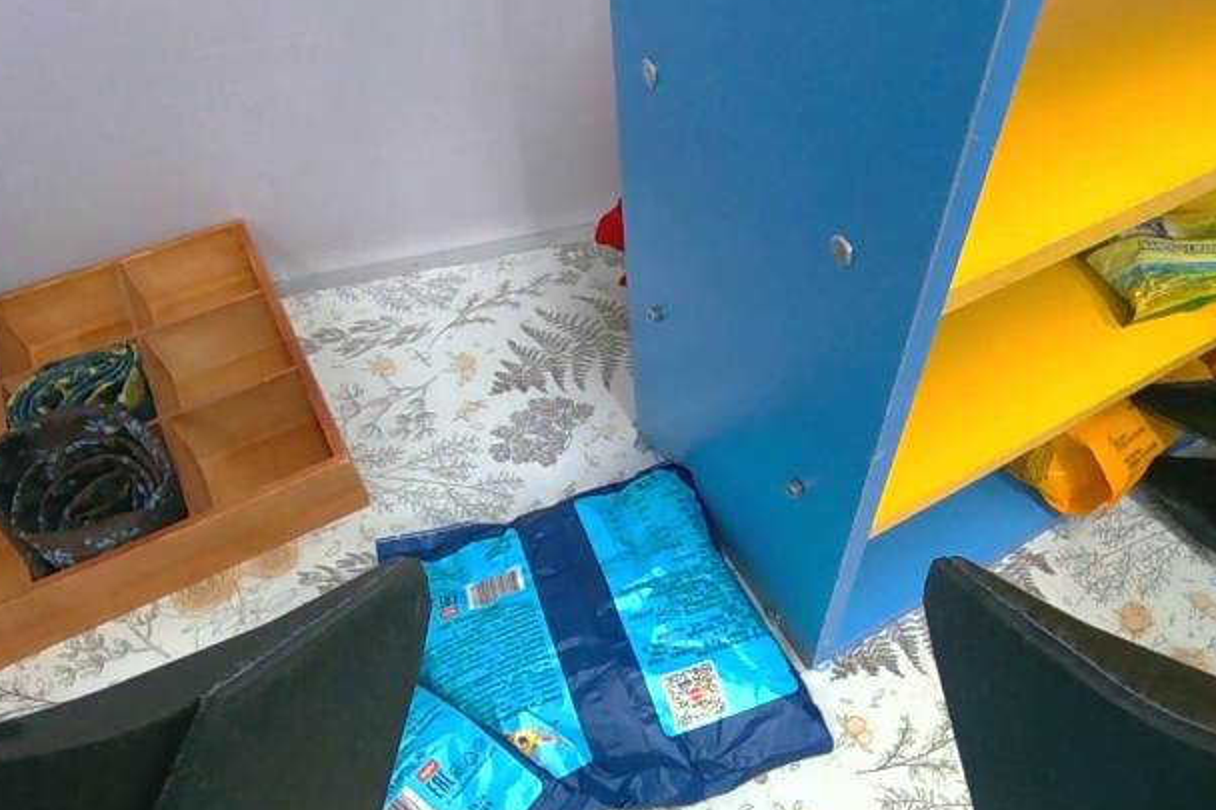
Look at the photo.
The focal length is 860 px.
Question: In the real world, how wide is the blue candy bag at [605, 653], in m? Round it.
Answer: Approximately 0.16 m.

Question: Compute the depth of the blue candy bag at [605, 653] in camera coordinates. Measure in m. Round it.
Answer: Approximately 0.44 m.

